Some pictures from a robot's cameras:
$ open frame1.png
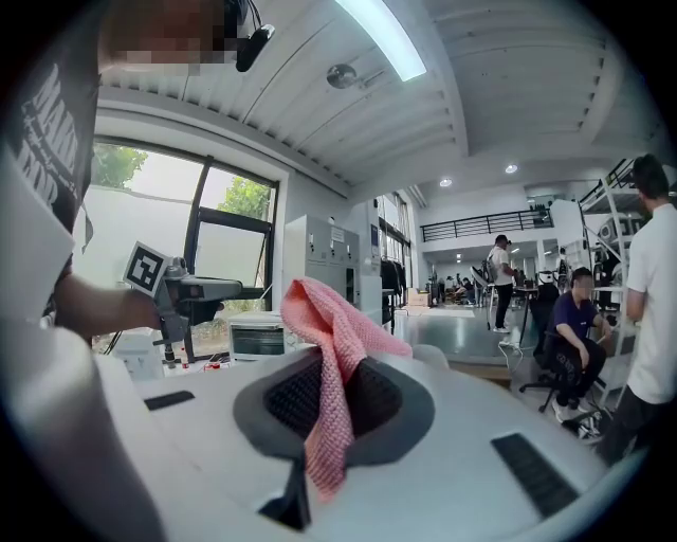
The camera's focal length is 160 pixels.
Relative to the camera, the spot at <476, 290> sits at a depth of 4.2 m.
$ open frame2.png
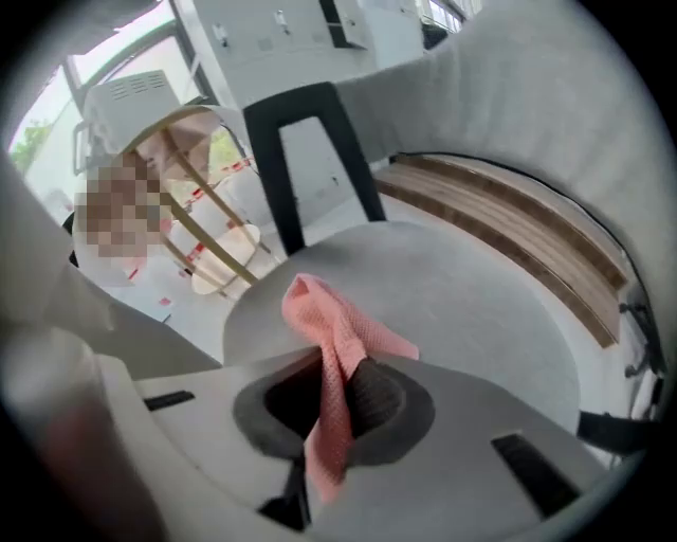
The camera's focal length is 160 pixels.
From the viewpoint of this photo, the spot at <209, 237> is 0.4 m away.
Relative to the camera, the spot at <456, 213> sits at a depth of 0.7 m.
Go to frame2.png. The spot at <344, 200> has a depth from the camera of 1.1 m.
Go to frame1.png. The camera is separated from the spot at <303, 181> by 2.0 m.
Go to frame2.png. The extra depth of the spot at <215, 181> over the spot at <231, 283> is 0.6 m.
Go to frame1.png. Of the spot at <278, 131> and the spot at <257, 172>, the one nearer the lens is the spot at <278, 131>.
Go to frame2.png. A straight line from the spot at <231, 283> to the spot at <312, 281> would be 0.5 m long.
